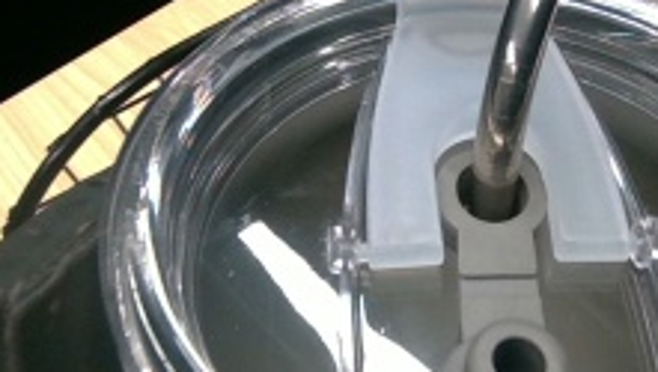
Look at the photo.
Operator: i need the depth for the spot at (1, 183)
No need to be exact. Don't use digits.
Robot: fourteen inches
Operator: From where the camera stands, is the spot at (129, 302) or the spot at (99, 144) closer?
Robot: the spot at (129, 302)
Operator: Check whether the distance from the camera to the spot at (13, 1) is below 20 inches. Yes or no?
Robot: no
Operator: Say whether the spot at (40, 28) is located less than 70 inches from the camera that shot this. Yes or no?
Robot: yes
Operator: What's the as-the-crow-flies distance from the spot at (1, 183) to the spot at (99, 144)? No need to be exact. Don't use digits.
Robot: two inches
